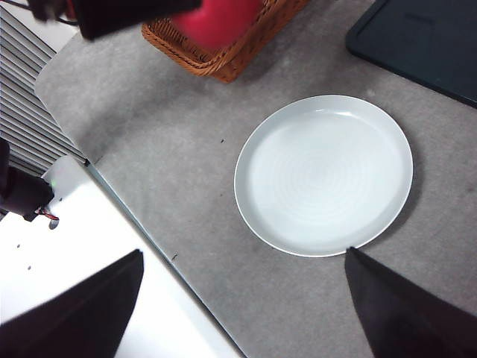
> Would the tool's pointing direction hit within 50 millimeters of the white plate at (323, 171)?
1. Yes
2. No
2. No
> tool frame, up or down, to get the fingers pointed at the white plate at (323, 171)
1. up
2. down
2. down
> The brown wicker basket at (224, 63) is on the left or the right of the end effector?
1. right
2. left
2. left
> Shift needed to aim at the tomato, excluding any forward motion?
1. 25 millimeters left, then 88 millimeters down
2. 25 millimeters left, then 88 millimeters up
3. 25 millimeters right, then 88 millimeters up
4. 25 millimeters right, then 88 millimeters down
2. 25 millimeters left, then 88 millimeters up
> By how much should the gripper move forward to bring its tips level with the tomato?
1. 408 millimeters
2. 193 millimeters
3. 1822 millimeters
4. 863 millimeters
2. 193 millimeters
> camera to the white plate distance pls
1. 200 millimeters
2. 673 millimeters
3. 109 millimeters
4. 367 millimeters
4. 367 millimeters
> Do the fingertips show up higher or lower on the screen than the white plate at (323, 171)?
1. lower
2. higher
1. lower
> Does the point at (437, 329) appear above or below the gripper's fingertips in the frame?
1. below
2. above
1. below
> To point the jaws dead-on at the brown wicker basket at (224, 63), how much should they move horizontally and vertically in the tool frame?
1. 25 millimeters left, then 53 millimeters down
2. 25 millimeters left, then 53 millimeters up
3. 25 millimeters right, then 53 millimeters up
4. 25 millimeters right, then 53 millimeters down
2. 25 millimeters left, then 53 millimeters up
